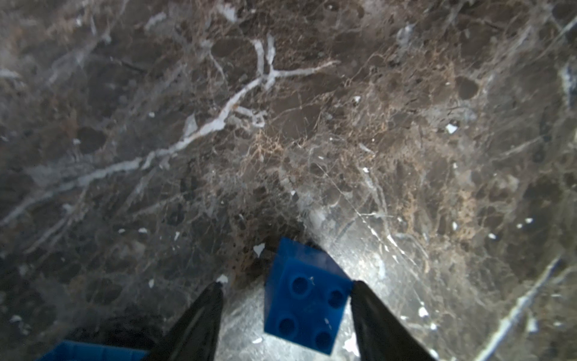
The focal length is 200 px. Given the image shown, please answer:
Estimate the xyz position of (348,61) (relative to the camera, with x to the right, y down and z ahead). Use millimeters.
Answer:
(44, -72, 137)

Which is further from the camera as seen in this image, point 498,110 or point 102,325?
point 498,110

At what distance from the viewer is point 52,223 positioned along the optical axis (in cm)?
11.9

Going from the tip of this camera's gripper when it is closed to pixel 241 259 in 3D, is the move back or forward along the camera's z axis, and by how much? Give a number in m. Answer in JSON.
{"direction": "forward", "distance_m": 0.029}

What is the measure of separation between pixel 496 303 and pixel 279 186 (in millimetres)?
161

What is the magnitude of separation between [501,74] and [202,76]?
0.683ft

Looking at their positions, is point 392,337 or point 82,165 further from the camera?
point 82,165

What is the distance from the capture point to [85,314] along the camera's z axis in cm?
11.7

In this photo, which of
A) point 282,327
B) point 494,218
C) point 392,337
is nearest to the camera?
point 392,337

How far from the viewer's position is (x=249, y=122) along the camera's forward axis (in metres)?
0.13

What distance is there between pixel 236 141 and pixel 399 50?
12.6 cm

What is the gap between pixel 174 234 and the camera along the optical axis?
123mm

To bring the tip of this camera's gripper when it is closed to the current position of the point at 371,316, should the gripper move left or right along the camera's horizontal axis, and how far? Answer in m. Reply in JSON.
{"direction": "right", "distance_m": 0.032}

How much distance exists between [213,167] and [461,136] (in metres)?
0.17

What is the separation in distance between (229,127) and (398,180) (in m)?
0.12

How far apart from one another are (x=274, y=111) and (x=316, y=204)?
0.206 feet

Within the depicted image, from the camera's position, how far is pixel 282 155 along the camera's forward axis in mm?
130

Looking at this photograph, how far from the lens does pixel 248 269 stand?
124 mm

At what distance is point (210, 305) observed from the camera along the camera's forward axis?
81 mm

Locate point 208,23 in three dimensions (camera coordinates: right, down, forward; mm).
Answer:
(-49, -93, 132)

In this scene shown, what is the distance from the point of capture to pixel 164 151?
4.94 inches

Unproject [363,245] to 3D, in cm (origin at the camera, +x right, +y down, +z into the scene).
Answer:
(5.1, 4.2, 13.0)

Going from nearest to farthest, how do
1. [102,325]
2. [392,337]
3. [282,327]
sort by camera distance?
1. [392,337]
2. [282,327]
3. [102,325]

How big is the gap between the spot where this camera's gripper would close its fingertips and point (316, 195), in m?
0.06

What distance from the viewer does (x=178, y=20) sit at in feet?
0.43

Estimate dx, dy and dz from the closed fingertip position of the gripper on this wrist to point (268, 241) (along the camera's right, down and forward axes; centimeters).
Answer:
(-0.9, -1.2, 3.1)

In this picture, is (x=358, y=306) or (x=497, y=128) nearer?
(x=358, y=306)
